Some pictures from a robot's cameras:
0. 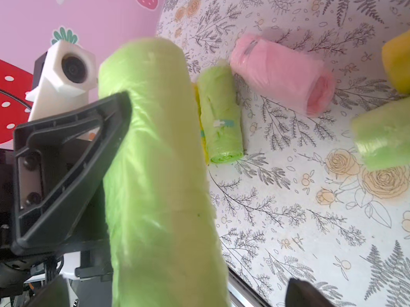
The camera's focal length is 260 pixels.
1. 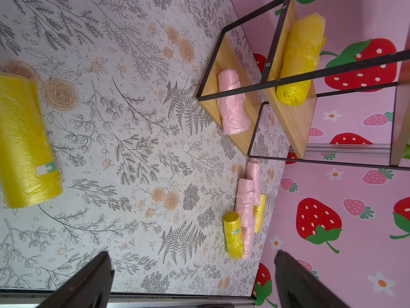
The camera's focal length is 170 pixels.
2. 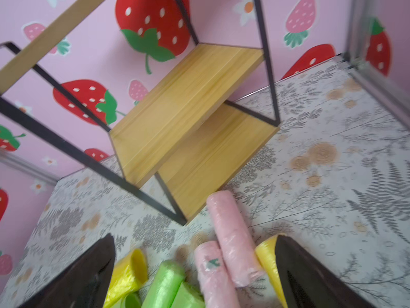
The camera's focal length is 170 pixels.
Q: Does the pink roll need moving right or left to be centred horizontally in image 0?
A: left
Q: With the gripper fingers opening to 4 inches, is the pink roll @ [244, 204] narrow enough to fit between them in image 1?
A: yes
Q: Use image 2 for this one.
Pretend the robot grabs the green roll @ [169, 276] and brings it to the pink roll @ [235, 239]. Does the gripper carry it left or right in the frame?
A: right
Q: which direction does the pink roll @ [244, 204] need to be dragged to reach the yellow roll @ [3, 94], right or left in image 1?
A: left
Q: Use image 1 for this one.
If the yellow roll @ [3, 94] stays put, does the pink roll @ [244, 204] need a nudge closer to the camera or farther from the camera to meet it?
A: closer
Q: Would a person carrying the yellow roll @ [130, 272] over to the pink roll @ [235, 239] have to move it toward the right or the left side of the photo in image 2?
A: right
